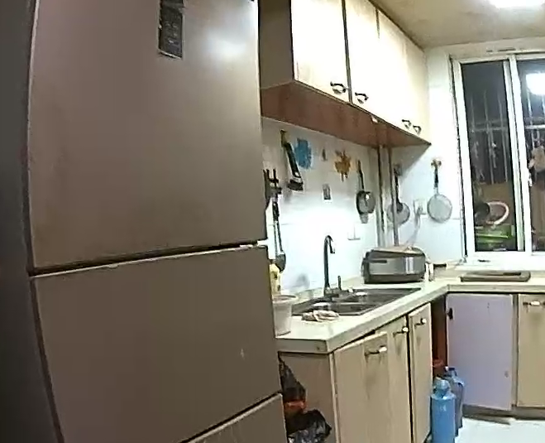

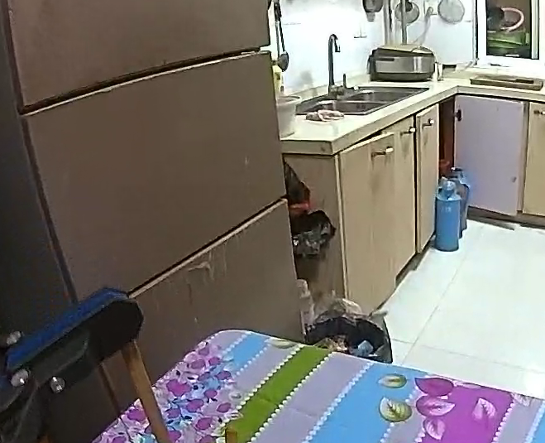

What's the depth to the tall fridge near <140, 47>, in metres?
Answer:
The depth is 0.80 m.
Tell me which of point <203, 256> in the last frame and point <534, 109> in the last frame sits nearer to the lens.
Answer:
Point <203, 256> in the last frame is in front.
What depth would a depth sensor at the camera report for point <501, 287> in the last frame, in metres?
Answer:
About 2.11 m.
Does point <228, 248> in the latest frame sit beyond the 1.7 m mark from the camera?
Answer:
no
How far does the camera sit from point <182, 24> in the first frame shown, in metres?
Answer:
About 0.97 m from the camera.
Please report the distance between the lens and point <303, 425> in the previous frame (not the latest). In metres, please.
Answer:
1.51 m.
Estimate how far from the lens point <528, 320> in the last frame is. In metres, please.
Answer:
The camera is 1.84 m from point <528, 320> in the last frame.
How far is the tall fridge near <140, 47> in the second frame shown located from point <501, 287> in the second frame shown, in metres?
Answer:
About 1.90 m, straight-line.
